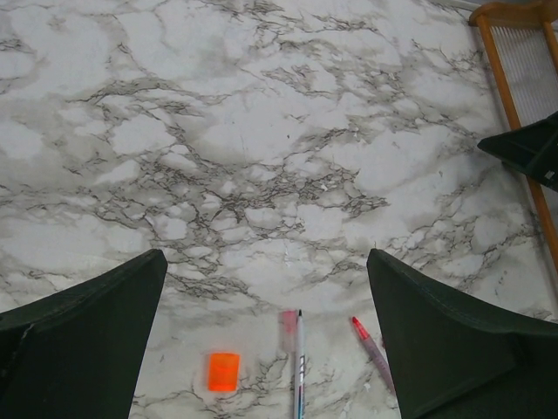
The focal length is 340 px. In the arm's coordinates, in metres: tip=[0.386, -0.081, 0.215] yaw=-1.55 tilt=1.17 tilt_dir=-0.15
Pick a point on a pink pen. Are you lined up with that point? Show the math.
Pink pen: at (369, 344)
Spot straight below the gripper: (199, 283)
Gap right in the image ≈ 0.187 m
Gap up in the image ≈ -0.062 m
Image right, in the arm's axes = (cos(yaw), sin(yaw)) = (cos(-1.55), sin(-1.55)) = (0.021, -1.000)
Image up, in the arm's axes = (-sin(yaw), cos(yaw)) = (1.000, 0.021)
Move = gap right * image right + gap up * image up = 0.187 * (0.021, -1.000) + (-0.062) * (1.000, 0.021) = (-0.058, -0.188) m
New position = tip + move = (0.386, -0.081) + (-0.058, -0.188) = (0.328, -0.269) m
Length of the move = sqrt((-0.058)^2 + (-0.188)^2) = 0.197 m
Lined up (within 0.02 m)? 0.197 >= 0.02, so no
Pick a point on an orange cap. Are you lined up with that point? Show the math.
Orange cap: at (223, 364)
Spot straight below the gripper: (199, 283)
Gap right in the image ≈ 0.024 m
Gap up in the image ≈ -0.073 m
Image right, in the arm's axes = (cos(yaw), sin(yaw)) = (cos(-1.55), sin(-1.55)) = (0.021, -1.000)
Image up, in the arm's axes = (-sin(yaw), cos(yaw)) = (1.000, 0.021)
Move = gap right * image right + gap up * image up = 0.024 * (0.021, -1.000) + (-0.073) * (1.000, 0.021) = (-0.072, -0.026) m
New position = tip + move = (0.386, -0.081) + (-0.072, -0.026) = (0.314, -0.107) m
Length of the move = sqrt((-0.072)^2 + (-0.026)^2) = 0.077 m
Lined up (within 0.02 m)? 0.077 >= 0.02, so no
